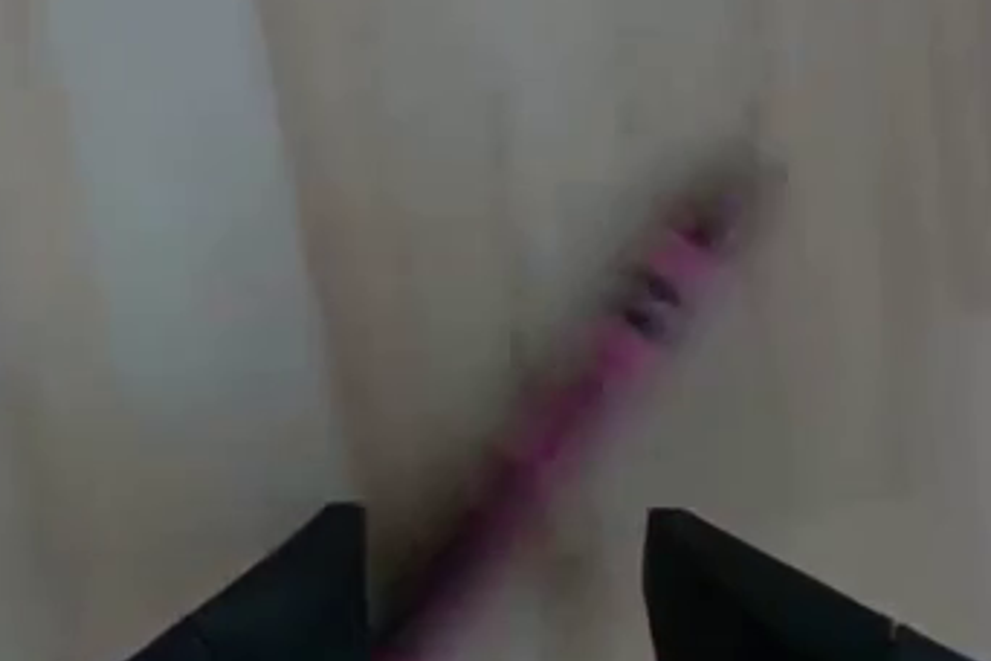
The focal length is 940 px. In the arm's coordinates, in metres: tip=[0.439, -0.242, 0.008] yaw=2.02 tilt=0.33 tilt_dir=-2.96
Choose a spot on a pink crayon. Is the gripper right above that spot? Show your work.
Pink crayon: at (569, 433)
Where the gripper would land: (510, 537)
Error right in the picture ≈ 0.006 m
Error up in the picture ≈ 0.013 m
Picture right, in the arm's axes = (cos(yaw), sin(yaw)) = (cos(2.02), sin(2.02)) = (-0.434, 0.901)
Picture up, in the arm's axes = (-sin(yaw), cos(yaw)) = (-0.901, -0.434)
Move = error right × picture right + error up × picture up = 0.006 × (-0.434, 0.901) + 0.013 × (-0.901, -0.434) = (-0.014, 0.000) m
Target = tip + move = (0.439, -0.242) + (-0.014, 0.000) = (0.425, -0.242) m
Length of the move = √((-0.014)² + 0.000²) = 0.014 m
Lined up (within 0.02 m)? 0.014 < 0.02, so yes
